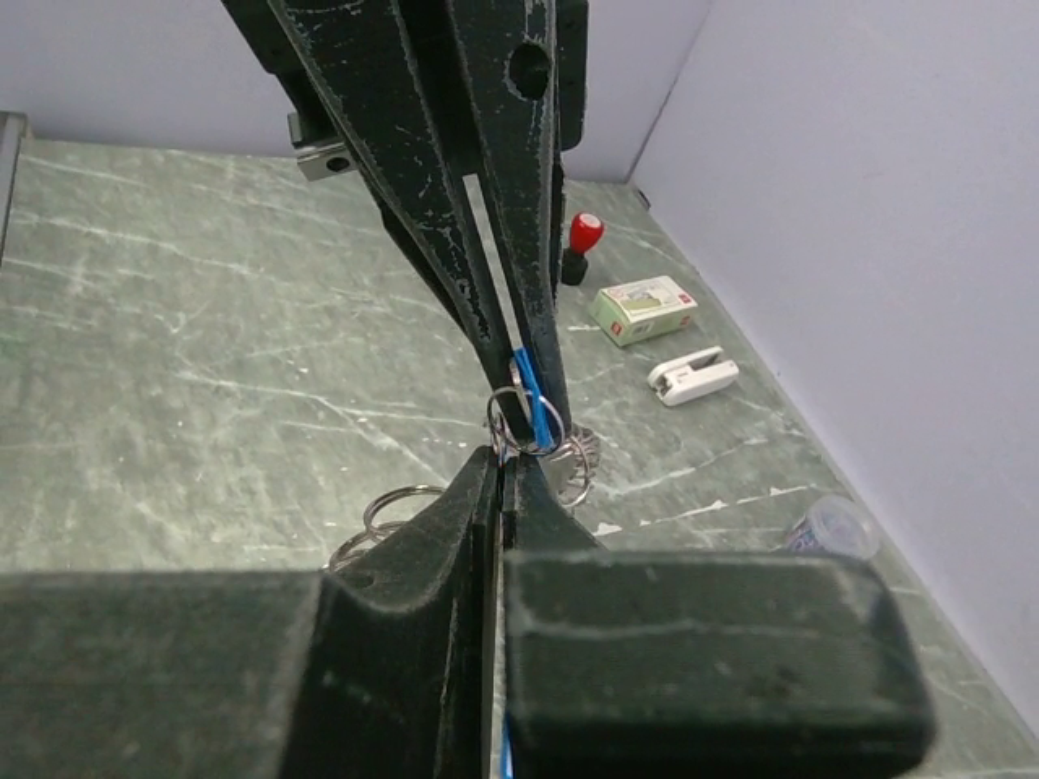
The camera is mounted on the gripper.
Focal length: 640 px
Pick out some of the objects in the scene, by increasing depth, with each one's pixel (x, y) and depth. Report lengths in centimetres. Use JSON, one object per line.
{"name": "clear plastic container", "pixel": [835, 525], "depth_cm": 53.5}
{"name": "white stapler", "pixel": [690, 377], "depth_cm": 63.5}
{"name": "green and white box", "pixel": [633, 312], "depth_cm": 66.0}

